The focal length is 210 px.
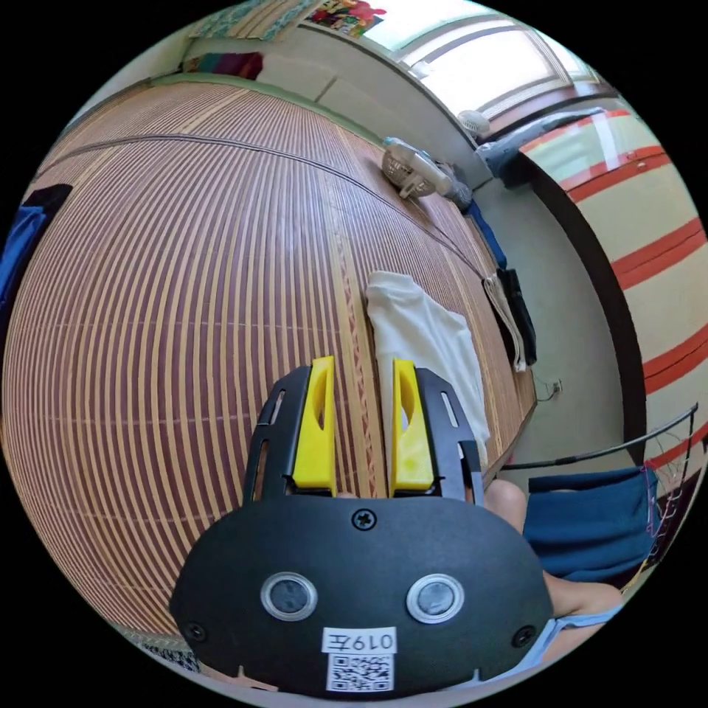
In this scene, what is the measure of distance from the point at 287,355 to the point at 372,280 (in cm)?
30.8

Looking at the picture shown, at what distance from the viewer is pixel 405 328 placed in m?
0.51

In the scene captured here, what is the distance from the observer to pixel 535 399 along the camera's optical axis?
185.7 cm

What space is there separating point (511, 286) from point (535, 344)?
481 millimetres

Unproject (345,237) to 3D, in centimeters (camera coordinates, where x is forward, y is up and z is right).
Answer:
(52.4, 34.1, -3.9)

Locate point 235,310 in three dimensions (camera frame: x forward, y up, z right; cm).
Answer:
(30.0, 8.2, -20.3)

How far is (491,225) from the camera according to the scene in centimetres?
232.3

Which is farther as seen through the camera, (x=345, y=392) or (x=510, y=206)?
(x=510, y=206)

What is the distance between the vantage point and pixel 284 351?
32.7 centimetres

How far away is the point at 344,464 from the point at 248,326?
11.35 inches

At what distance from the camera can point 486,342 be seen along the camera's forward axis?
1020 millimetres

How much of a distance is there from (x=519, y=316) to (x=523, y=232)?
6.511ft

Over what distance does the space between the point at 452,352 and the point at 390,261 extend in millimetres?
375

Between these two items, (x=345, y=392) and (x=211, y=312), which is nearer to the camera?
(x=211, y=312)

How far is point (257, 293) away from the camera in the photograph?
33.1cm

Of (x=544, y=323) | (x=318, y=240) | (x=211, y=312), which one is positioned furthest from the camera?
(x=544, y=323)

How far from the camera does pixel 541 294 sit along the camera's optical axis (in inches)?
77.44

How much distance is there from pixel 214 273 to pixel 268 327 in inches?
5.56

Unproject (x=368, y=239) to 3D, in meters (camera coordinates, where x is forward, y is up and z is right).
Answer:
(0.592, 0.380, 0.029)

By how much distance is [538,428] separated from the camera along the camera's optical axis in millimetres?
1959

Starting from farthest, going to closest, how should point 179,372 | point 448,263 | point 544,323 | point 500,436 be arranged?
point 544,323 → point 448,263 → point 500,436 → point 179,372

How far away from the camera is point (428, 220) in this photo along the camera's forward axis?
111.5 cm
